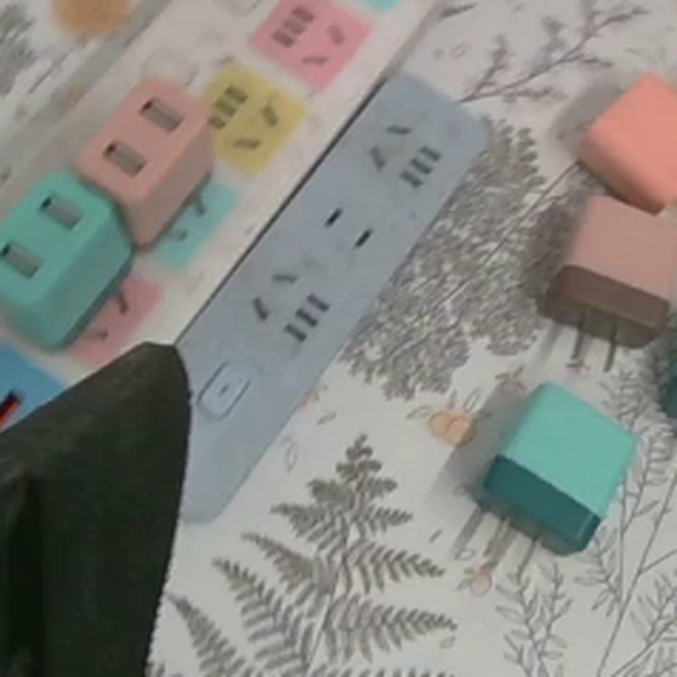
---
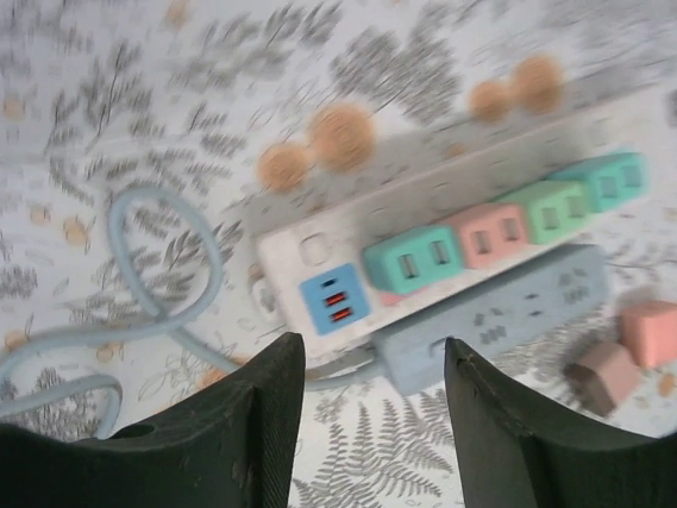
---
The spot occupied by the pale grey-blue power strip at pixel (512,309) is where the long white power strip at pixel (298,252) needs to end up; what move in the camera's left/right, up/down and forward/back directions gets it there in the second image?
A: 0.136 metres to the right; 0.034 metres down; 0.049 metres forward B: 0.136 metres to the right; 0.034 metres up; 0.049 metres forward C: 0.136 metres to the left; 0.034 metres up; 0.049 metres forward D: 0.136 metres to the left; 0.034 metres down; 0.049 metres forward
A
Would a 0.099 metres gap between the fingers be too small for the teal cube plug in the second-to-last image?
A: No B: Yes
A
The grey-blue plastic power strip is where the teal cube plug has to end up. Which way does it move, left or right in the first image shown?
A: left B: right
A
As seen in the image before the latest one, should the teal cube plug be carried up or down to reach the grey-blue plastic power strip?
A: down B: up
B
